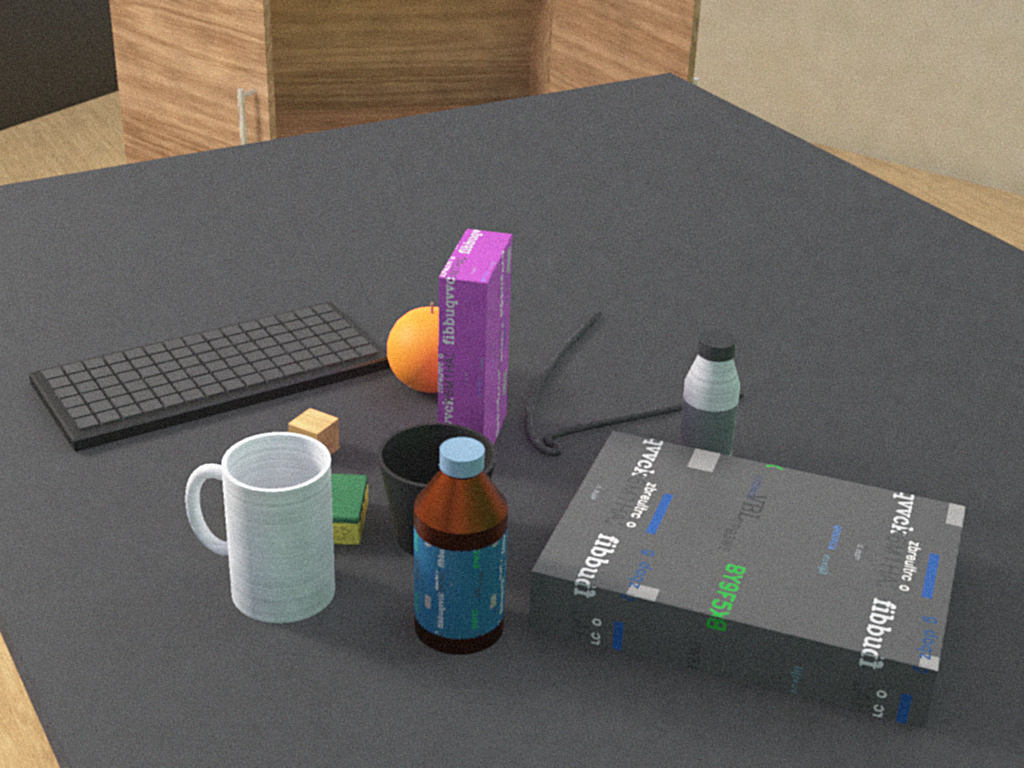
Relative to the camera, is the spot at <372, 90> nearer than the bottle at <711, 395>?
Nope
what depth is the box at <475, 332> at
Approx. 118.7 cm
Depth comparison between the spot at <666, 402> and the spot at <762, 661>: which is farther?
The spot at <666, 402>
